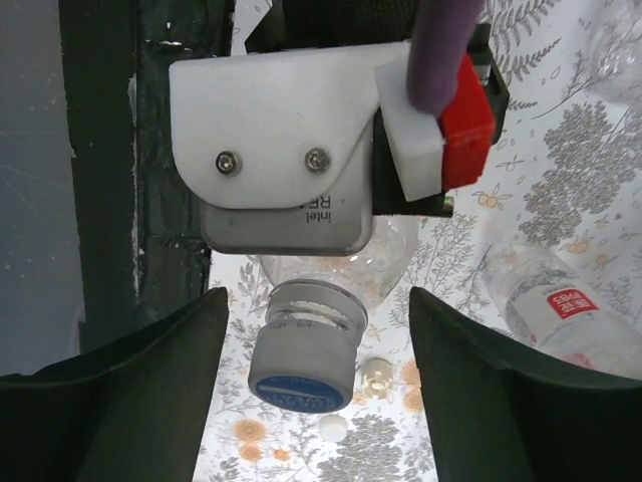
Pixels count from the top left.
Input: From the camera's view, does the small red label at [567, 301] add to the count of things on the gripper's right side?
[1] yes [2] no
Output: 1
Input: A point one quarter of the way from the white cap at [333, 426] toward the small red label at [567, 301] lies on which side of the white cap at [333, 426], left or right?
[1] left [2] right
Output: 2
